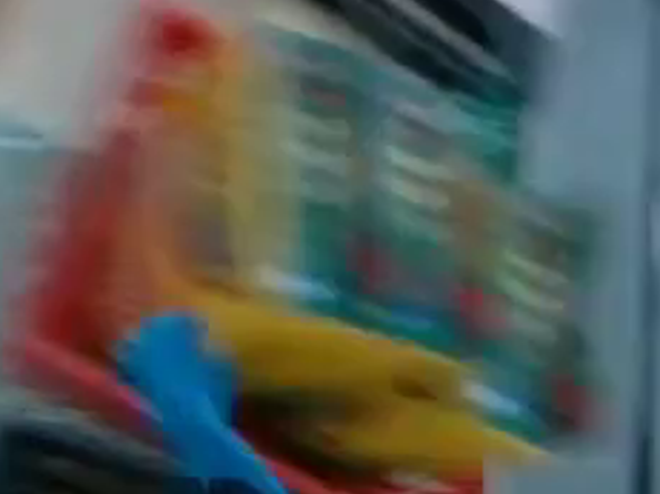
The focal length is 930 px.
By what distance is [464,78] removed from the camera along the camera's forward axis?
0.655 metres

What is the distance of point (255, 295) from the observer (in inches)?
8.15

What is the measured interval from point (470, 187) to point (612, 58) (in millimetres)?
2582

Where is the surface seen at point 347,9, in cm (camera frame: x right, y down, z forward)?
(0.7, -14.6, 61.3)

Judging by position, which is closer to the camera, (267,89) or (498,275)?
(267,89)

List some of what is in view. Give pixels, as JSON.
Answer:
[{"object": "yellow band", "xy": [347, 361]}]

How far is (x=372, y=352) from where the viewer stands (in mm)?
223

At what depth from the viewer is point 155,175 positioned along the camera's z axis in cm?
25.0

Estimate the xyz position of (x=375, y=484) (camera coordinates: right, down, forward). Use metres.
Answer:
(0.013, 0.071, 0.281)

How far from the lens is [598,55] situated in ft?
8.717

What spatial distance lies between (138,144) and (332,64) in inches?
2.43

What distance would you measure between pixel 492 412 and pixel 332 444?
0.180 feet

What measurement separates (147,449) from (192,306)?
0.037 meters

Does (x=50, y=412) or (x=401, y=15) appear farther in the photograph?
(x=401, y=15)

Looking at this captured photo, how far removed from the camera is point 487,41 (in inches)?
26.71

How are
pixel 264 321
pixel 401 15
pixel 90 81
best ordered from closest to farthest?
pixel 264 321
pixel 90 81
pixel 401 15

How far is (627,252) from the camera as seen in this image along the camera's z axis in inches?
96.42

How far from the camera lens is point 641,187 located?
101.42 inches
